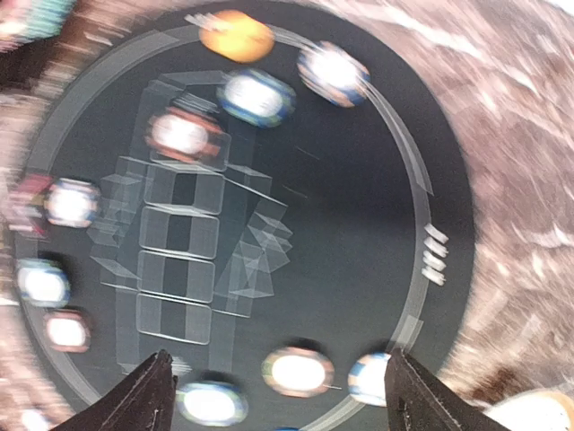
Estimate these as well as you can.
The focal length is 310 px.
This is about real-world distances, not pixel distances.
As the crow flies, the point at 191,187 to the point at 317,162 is 10.1 cm.
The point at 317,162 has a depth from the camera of 23.3 cm.
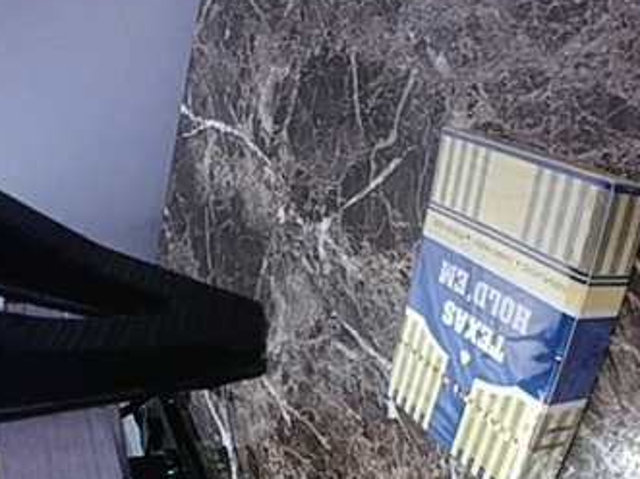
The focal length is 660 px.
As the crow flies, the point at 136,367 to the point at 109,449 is 1.3 cm.
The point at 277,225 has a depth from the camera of 34.0 cm.
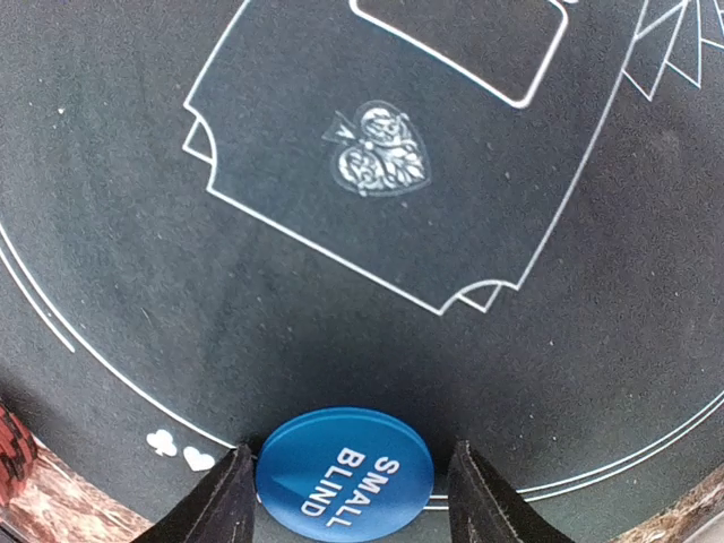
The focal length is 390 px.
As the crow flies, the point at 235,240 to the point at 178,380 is 3.9 cm.
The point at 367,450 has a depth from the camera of 8.7 cm.
